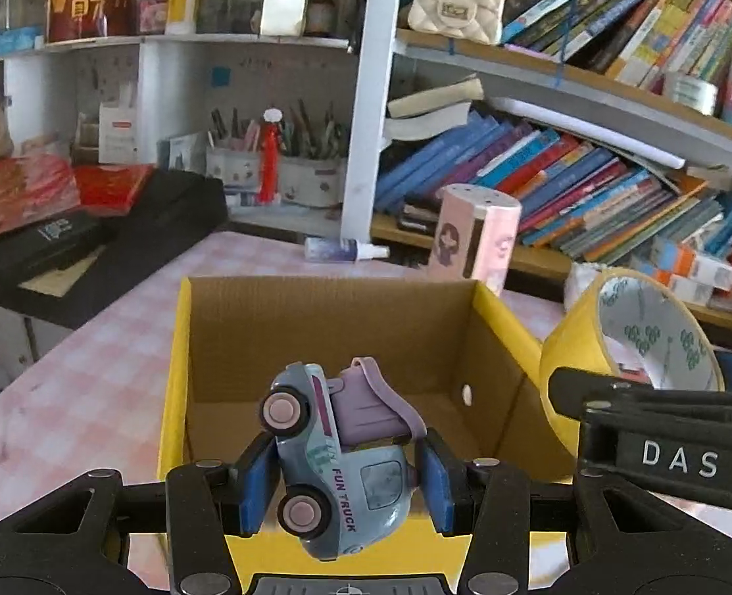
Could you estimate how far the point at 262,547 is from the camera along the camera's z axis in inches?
6.78

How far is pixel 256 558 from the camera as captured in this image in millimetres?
176

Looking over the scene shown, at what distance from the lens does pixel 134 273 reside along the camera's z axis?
563 mm

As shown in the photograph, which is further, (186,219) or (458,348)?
(186,219)

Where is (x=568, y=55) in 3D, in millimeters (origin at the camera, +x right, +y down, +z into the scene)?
(292, -351, 604)

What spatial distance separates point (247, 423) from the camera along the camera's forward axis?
373mm

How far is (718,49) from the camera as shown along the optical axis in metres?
0.528

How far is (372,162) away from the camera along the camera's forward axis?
2.130 feet

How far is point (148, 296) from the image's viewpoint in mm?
522

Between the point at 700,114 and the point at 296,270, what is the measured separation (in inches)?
23.72

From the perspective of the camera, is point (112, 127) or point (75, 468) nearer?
point (75, 468)

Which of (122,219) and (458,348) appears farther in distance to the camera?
(122,219)

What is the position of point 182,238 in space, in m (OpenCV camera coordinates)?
(-0.256, -0.084, 0.653)

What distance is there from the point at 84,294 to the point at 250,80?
604 millimetres

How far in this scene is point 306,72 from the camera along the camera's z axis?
88.1 centimetres

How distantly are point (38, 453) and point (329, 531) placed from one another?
0.304 meters

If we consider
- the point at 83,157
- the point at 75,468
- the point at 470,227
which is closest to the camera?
the point at 75,468

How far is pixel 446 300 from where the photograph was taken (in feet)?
1.288

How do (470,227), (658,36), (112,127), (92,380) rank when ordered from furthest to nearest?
1. (112,127)
2. (658,36)
3. (470,227)
4. (92,380)

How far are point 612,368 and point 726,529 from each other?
330 millimetres

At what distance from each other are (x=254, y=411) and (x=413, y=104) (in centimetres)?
47.9

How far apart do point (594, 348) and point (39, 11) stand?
3.771 feet

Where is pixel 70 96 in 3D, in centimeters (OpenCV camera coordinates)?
(-70.1, -49.1, 95.1)
